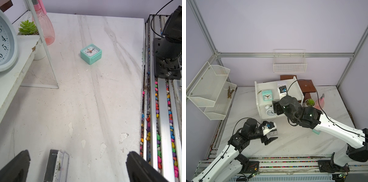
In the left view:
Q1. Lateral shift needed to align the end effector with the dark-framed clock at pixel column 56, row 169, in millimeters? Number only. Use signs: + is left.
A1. 43

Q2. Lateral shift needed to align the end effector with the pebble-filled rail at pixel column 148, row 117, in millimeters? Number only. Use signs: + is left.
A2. -191

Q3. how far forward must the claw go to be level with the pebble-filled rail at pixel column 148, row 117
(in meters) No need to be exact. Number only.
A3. 0.18

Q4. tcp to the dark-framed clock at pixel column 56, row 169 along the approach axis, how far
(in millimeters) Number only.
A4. 58

